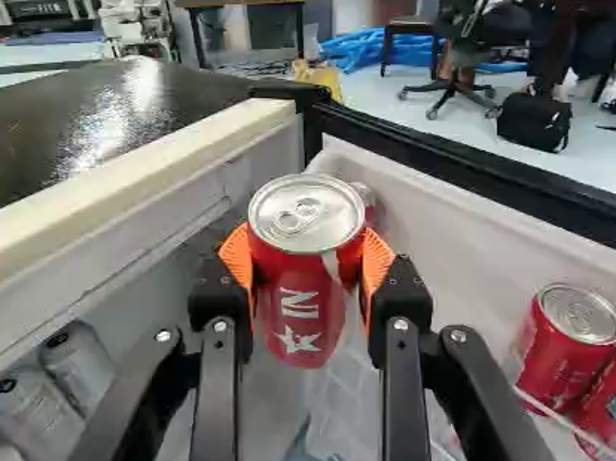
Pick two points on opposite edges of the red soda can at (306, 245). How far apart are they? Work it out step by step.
Physical size ~ 10.5 cm
Opposite edges: (306, 174), (306, 368)
Size in the image = 368 - 174 = 194 px
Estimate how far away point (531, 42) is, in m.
2.20
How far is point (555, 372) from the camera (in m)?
0.26
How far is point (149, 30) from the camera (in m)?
2.79
